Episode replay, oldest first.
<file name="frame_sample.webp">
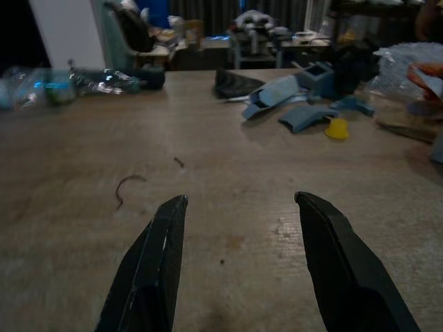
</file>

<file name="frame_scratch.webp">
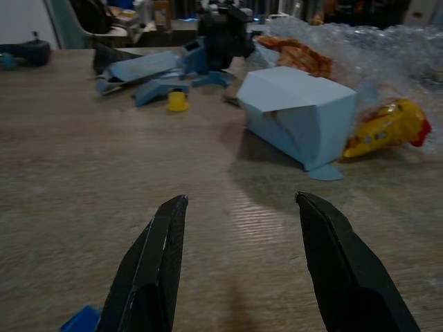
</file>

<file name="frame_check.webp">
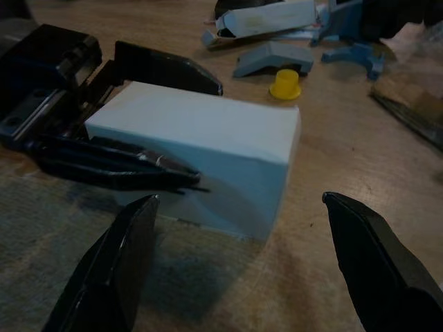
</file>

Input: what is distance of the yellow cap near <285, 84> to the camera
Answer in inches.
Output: roughly 9.9 in
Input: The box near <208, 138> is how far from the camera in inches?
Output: roughly 4.8 in
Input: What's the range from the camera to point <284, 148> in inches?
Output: roughly 4.7 in
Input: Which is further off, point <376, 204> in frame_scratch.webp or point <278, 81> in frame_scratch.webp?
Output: point <278, 81> in frame_scratch.webp
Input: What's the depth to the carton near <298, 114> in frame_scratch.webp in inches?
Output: roughly 8.6 in
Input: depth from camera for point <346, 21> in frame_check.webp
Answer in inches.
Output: roughly 12.6 in
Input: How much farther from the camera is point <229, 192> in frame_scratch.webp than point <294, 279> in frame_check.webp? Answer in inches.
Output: 3.0 in
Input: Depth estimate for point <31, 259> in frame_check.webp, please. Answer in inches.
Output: roughly 6.1 in
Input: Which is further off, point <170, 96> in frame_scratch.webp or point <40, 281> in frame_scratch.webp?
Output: point <170, 96> in frame_scratch.webp
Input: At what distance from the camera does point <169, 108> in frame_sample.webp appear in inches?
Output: roughly 17.3 in
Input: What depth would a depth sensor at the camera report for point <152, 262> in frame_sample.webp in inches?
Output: roughly 2.8 in
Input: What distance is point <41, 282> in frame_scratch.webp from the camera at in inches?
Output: roughly 6.0 in
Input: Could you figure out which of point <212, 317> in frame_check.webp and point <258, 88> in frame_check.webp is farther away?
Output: point <258, 88> in frame_check.webp
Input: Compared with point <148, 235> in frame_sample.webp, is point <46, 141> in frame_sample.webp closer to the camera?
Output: nope
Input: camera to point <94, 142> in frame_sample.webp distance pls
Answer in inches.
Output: roughly 13.4 in
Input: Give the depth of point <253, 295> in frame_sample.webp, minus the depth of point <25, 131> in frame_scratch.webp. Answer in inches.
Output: -5.6 in
